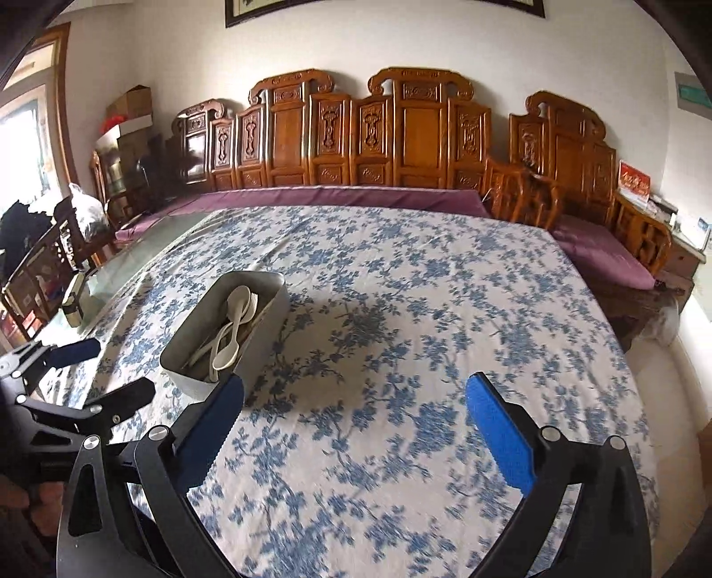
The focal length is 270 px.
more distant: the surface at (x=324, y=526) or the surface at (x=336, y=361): The surface at (x=336, y=361).
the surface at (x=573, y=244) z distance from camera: 73.3 centimeters.
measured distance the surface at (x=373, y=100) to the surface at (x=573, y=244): 110.7 centimeters.
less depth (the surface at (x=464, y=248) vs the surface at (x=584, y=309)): The surface at (x=584, y=309).
